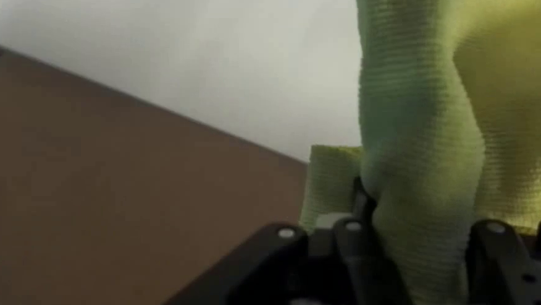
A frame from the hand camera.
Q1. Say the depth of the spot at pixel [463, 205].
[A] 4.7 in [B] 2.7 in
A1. [A]

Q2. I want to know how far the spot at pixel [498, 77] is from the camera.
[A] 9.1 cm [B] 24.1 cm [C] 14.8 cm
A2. [C]

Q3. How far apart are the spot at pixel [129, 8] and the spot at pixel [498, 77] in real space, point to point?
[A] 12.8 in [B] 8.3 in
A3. [A]

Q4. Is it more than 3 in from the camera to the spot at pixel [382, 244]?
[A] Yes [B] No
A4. [A]

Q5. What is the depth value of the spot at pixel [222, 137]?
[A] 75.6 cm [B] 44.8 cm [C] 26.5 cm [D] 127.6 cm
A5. [B]

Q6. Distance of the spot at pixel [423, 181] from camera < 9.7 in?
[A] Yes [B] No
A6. [A]

